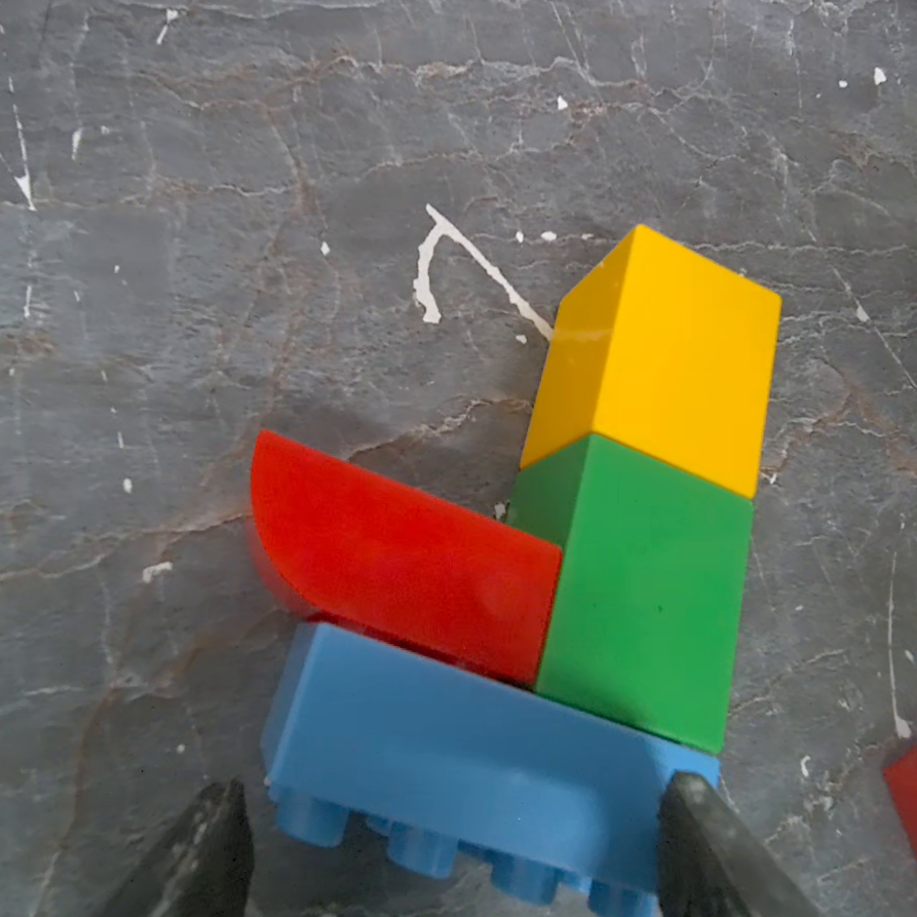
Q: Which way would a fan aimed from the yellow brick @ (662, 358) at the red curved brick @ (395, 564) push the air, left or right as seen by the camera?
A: left
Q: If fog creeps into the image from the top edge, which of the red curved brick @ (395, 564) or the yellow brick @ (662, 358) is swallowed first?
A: the yellow brick
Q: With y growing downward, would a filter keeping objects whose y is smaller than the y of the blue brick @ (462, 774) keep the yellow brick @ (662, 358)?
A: yes
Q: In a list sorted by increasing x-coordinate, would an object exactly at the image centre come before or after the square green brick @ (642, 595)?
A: before
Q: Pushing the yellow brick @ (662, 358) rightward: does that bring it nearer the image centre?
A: no
